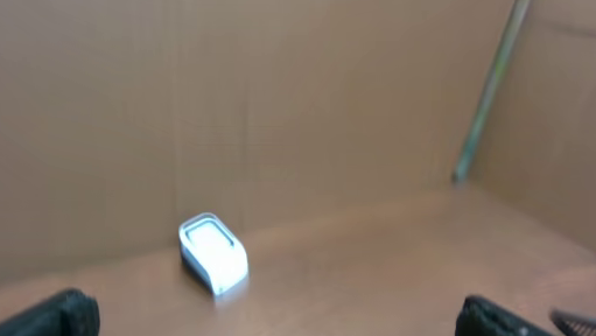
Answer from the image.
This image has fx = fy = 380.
The distance from the camera to the spot at (447, 49) is 0.887 m.
The distance from the camera to the spot at (394, 207) is 1.029 m.
The distance from the camera to the spot at (89, 330) is 0.093 m.
The distance from the camera to the spot at (219, 301) is 0.714 m.
The distance from the camera to the spot at (153, 19) is 0.580 m.
The distance from the camera to the spot at (470, 4) is 0.862 m.
